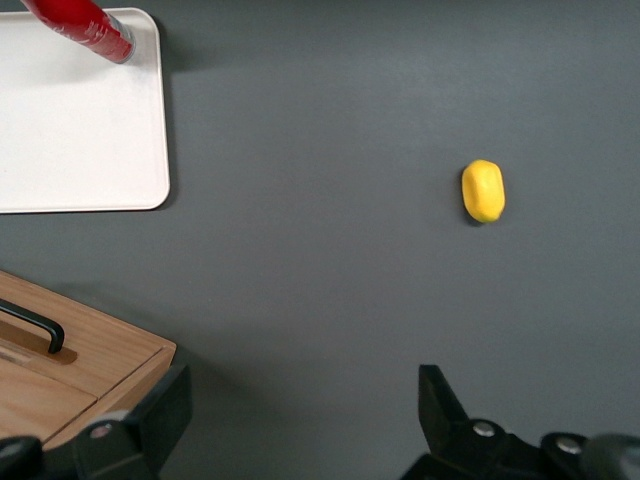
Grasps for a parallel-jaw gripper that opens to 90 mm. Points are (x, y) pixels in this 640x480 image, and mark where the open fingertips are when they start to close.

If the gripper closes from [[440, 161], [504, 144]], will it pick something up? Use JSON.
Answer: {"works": false, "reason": "misses"}

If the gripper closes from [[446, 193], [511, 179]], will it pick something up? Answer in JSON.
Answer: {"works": true}

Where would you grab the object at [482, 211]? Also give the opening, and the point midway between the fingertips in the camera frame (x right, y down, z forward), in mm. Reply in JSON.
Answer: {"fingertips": [[480, 158], [480, 224]], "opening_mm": 90, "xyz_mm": [213, -67, 526]}

